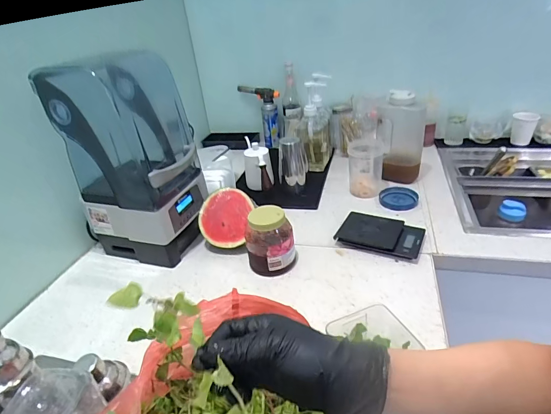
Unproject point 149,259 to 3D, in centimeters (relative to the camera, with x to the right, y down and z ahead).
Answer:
(-29.9, 12.6, 83.2)

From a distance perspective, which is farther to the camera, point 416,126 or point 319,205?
point 416,126

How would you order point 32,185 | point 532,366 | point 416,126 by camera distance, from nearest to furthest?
point 532,366
point 32,185
point 416,126

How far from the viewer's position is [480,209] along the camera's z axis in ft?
3.467

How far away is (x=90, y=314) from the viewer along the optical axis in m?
0.726

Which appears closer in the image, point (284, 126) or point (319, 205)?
point (319, 205)

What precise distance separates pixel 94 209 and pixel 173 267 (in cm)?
22.7

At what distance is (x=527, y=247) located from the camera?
0.766 metres

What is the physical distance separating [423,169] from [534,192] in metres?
0.306

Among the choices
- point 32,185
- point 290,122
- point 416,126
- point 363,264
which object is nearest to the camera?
point 363,264

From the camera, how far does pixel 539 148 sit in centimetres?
114.3

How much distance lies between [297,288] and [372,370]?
1.552 feet

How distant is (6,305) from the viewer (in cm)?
96.9

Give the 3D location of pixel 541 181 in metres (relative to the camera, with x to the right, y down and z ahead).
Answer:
(0.759, -0.071, 0.995)

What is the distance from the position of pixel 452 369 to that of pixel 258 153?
2.728ft

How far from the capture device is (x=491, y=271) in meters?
0.781

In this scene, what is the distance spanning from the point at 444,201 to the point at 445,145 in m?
0.344

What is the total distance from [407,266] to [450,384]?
0.491 m

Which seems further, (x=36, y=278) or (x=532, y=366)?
(x=36, y=278)

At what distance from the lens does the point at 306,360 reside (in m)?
0.264

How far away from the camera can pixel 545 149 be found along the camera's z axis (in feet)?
3.734

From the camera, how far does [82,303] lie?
755 mm

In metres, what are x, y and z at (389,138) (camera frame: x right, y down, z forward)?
(0.369, -0.223, 1.132)
